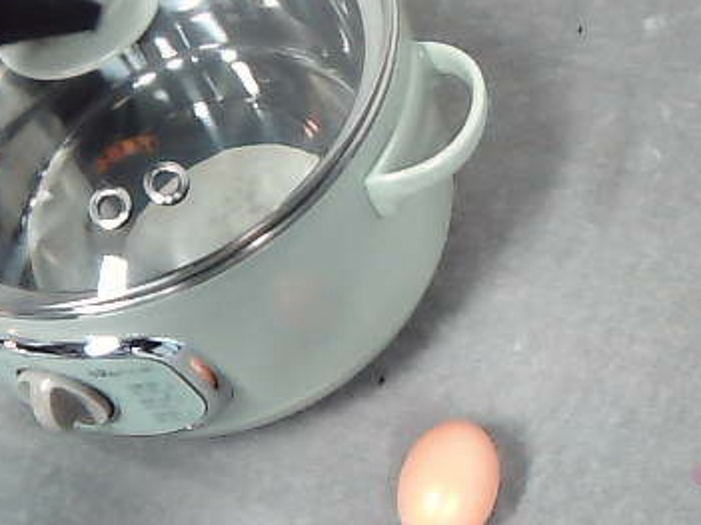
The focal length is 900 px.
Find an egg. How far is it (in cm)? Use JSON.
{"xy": [450, 484], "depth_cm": 37.8}
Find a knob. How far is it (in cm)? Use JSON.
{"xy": [126, 2], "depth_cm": 34.2}
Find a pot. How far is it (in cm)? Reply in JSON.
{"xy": [324, 298], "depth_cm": 36.7}
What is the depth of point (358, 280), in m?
0.375
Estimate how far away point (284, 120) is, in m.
0.467
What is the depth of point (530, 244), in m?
0.459
